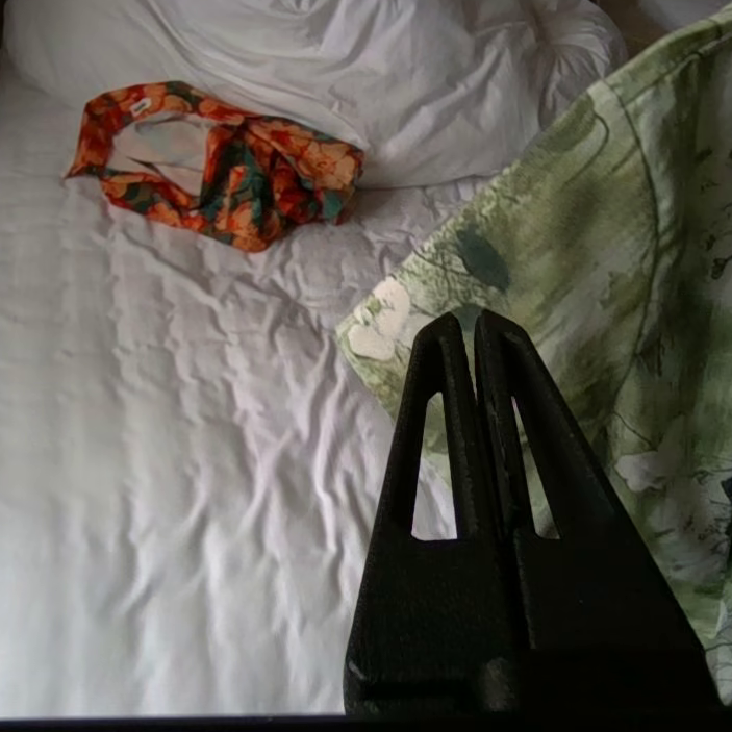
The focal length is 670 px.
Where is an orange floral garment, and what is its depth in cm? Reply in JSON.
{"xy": [280, 168], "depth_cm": 100.2}
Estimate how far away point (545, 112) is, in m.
1.189
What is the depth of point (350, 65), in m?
1.041
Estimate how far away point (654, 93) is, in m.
0.187
